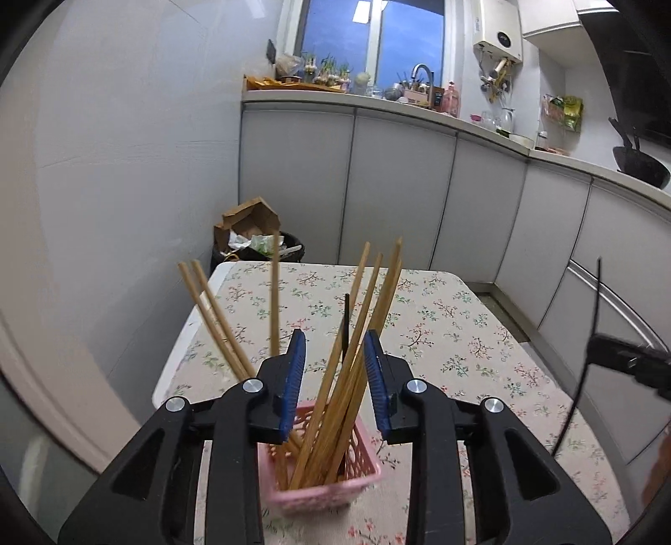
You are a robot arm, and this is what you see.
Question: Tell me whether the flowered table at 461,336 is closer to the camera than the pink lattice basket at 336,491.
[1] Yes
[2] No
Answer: [2]

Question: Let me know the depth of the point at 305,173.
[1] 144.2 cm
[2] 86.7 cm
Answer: [2]

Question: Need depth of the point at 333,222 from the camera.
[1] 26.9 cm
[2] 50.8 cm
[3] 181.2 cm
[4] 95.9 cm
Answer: [4]

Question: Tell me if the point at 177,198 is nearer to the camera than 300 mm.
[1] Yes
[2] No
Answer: [2]

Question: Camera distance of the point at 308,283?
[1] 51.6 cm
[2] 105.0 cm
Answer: [1]

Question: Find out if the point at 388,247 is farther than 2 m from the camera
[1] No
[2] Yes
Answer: [1]

